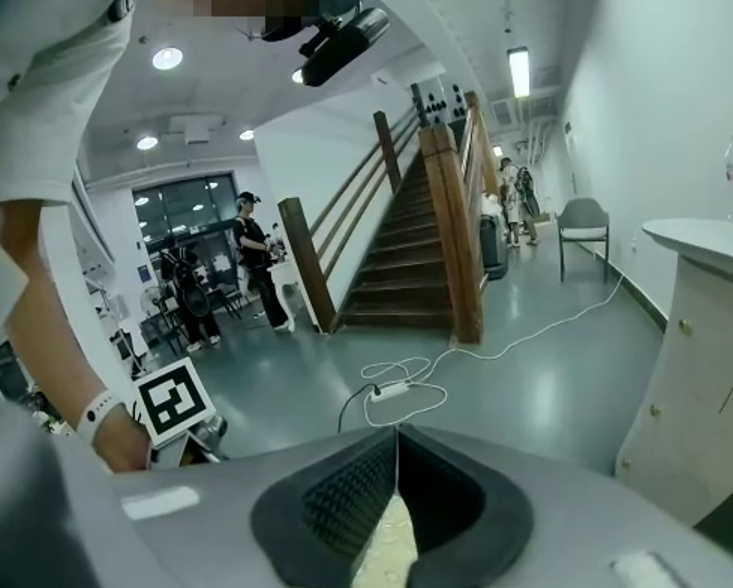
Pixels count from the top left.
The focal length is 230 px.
From the lens, the spot at (321, 140) is about 101.2 inches away.
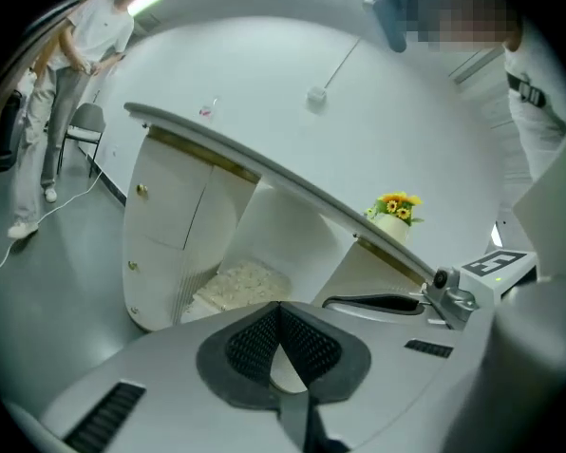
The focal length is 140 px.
From the lens, the spot at (192, 112) is about 18.6 inches away.
